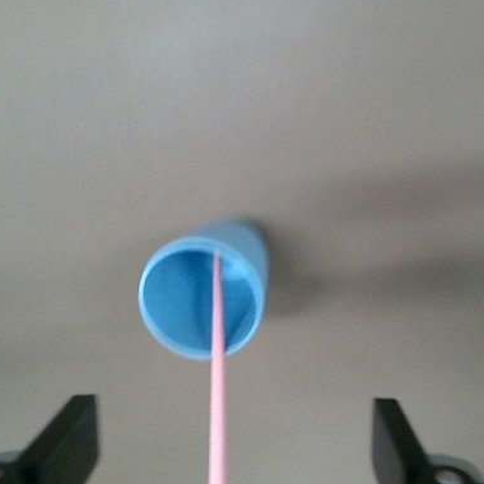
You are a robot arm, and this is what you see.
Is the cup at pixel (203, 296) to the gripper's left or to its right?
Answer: left
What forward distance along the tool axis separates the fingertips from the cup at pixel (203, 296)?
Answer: 0.233 m
